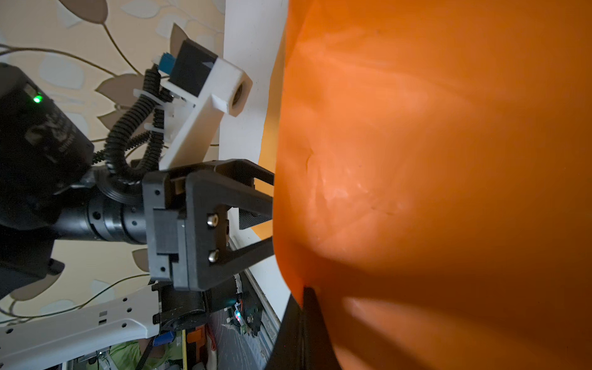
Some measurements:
Q: Is it more than 12 centimetres from the camera to the spot at (123, 223)?
A: yes
Q: Compute the norm of the vector from the spot at (123, 223) to the spot at (61, 340). Tell me briefly.
A: About 27.6 centimetres.
Q: what depth is the spot at (236, 253) at
Answer in a sentence.
A: I'd estimate 16.1 centimetres.
Q: Where along the depth axis is the spot at (56, 322), counting from the camera? Tell me briefly.
A: About 31.4 centimetres.
